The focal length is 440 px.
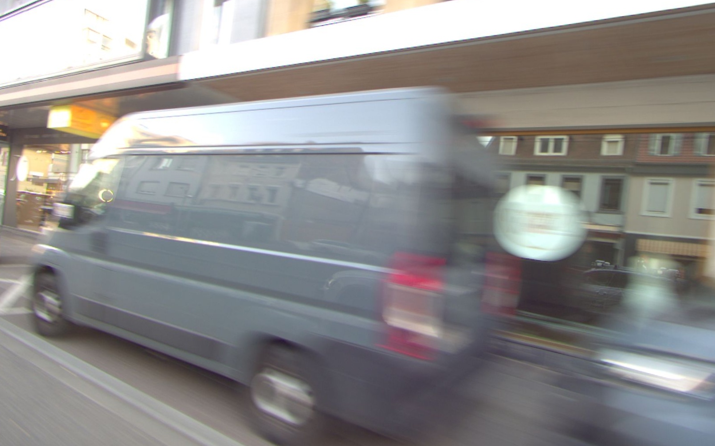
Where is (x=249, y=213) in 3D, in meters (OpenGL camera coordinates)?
(-0.77, 0.06, -3.24)

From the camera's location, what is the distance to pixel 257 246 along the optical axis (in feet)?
10.4

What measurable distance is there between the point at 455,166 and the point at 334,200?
0.86m

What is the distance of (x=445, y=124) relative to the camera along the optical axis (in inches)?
112

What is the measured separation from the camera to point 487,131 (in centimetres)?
336

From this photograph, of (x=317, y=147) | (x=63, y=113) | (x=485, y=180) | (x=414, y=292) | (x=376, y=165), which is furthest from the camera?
(x=63, y=113)

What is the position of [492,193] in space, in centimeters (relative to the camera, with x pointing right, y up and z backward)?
(118, 25, -375)

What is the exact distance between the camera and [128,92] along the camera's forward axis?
28.6ft

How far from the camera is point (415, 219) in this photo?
8.26 ft

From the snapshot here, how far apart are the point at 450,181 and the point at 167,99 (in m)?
7.72

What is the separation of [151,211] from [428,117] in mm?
2606

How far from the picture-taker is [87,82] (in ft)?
31.4

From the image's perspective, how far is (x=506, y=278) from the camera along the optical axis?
4.13m

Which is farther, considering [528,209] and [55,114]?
[55,114]

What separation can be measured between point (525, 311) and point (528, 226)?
594 cm

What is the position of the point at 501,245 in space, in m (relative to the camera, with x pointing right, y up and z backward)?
(1.35, -0.20, -4.00)

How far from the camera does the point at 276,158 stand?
3174 mm

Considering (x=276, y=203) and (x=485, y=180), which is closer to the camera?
(x=276, y=203)

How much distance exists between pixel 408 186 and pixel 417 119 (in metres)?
0.41

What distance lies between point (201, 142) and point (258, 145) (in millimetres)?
623

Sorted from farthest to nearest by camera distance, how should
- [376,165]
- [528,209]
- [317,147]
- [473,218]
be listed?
[528,209] → [473,218] → [317,147] → [376,165]

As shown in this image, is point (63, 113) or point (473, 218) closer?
point (473, 218)

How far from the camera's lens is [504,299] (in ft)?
13.7
